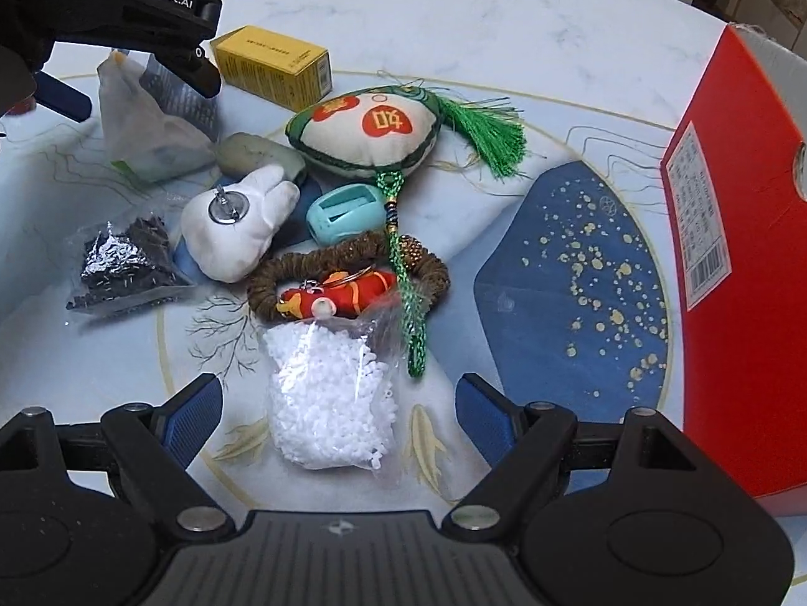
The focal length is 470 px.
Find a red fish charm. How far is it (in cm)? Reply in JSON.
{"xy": [345, 294], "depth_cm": 17.3}
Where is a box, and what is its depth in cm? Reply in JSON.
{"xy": [286, 72], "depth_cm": 24.4}
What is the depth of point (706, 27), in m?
0.342
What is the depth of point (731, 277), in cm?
14.4
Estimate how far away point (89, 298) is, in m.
0.188
